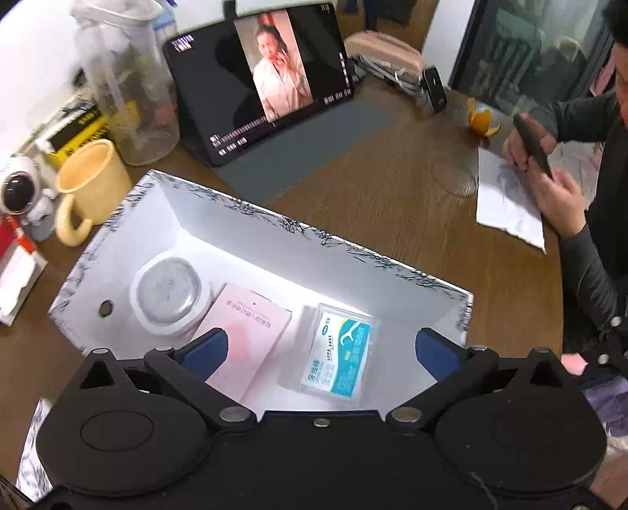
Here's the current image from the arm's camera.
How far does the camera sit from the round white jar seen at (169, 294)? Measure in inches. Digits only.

9.6

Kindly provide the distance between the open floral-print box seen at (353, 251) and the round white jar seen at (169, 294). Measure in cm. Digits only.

17.3

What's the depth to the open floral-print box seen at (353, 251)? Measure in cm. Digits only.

19.9

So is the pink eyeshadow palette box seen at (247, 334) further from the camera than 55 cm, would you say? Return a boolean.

False

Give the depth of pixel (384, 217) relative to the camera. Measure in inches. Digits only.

13.5

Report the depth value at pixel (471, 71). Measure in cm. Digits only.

106.2

